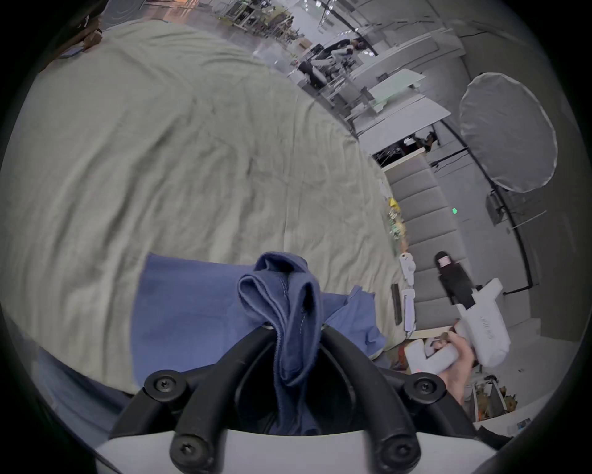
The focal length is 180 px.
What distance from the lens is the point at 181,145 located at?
20.4 centimetres

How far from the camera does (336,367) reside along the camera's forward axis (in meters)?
0.06

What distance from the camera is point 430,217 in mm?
822

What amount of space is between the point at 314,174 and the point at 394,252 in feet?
1.74

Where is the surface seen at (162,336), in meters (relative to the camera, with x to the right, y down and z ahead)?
(-0.133, 0.098, 0.124)

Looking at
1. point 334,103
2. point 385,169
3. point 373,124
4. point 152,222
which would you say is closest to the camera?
point 152,222

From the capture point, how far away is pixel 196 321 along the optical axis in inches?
6.02

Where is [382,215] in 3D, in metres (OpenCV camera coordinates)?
(0.393, -0.100, 0.737)

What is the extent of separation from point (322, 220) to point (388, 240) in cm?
45.1

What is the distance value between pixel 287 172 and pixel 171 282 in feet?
0.98

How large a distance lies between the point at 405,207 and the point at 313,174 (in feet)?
2.76

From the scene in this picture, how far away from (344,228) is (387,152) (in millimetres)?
4107

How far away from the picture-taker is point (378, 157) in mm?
3562

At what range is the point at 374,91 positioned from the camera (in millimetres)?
2848

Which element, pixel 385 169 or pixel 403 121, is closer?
pixel 385 169

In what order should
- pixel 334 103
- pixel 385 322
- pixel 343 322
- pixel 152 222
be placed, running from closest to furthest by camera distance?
pixel 152 222 < pixel 343 322 < pixel 385 322 < pixel 334 103

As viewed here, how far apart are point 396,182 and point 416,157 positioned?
0.852 ft

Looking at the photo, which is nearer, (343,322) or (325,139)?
(343,322)

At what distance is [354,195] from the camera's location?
0.58 m

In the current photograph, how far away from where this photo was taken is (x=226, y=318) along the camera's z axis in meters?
0.17

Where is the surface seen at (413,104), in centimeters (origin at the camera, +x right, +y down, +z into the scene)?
(217.5, -246.8, 214.5)

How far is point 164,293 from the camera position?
0.14m

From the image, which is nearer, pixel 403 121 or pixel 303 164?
pixel 303 164
